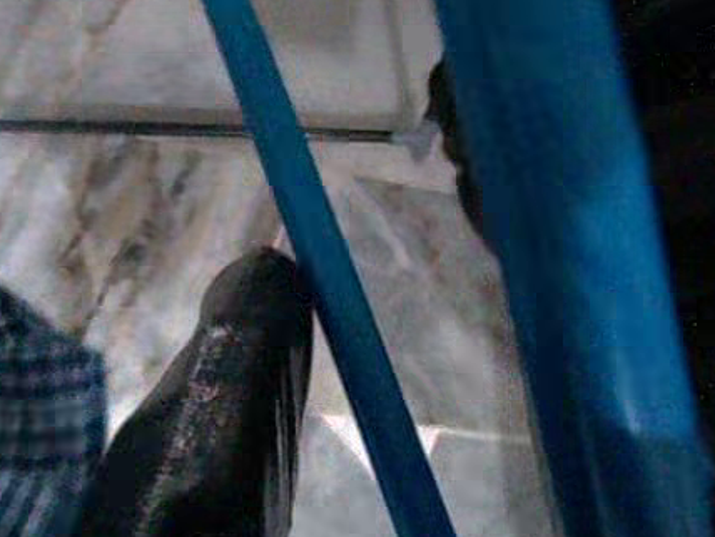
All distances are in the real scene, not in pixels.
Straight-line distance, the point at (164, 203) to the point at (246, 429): 757 mm.
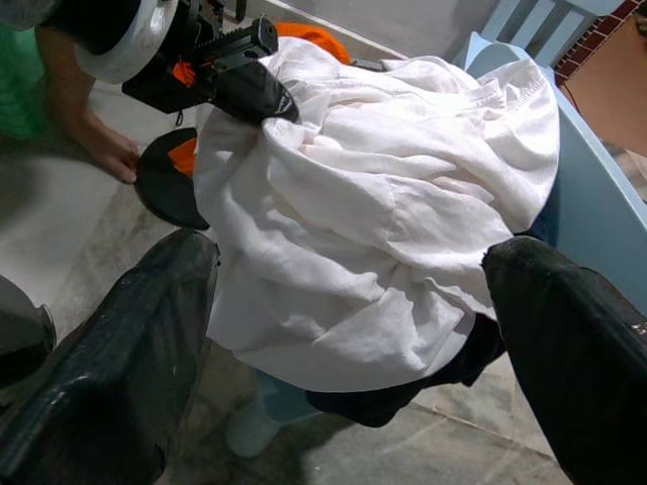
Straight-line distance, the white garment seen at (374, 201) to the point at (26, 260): 877 mm.
